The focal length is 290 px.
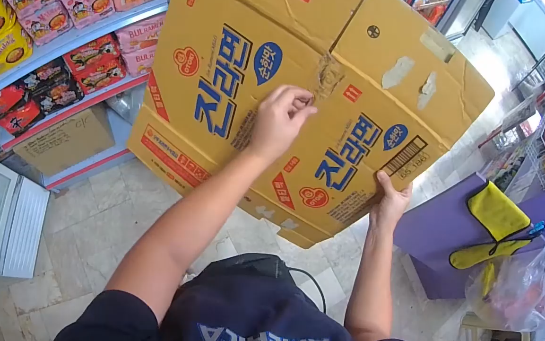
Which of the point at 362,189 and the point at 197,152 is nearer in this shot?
the point at 362,189

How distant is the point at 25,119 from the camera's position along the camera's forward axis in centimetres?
83.7

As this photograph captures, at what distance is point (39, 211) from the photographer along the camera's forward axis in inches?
47.48

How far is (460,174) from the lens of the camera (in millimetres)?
2088

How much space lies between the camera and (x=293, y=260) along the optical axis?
1.436 meters

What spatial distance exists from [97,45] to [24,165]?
113.7 centimetres

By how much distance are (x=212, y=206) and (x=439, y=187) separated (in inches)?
76.94

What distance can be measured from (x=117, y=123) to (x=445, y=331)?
2421 millimetres

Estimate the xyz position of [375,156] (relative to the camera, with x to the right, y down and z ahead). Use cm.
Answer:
(19.2, -2.3, 51.5)

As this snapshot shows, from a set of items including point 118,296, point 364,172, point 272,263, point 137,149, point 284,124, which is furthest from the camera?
point 137,149

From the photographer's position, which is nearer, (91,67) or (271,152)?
(271,152)

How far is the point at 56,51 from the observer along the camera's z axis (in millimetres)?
699

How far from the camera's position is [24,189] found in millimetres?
1079

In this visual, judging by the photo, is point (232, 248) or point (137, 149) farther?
point (232, 248)

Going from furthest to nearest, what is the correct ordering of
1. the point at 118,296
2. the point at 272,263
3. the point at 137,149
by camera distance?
the point at 137,149 → the point at 272,263 → the point at 118,296

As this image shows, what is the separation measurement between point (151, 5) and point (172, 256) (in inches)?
33.01

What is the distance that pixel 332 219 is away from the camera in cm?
66.3

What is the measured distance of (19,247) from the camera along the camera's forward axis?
101.9 cm

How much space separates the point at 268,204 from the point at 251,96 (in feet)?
0.938

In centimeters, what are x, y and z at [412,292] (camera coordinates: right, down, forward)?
(89.2, 73.4, 152.7)

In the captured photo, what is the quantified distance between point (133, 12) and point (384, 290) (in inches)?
40.74

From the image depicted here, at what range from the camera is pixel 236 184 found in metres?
0.421

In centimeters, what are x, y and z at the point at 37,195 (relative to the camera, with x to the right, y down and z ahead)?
(-123.8, 15.4, 118.4)
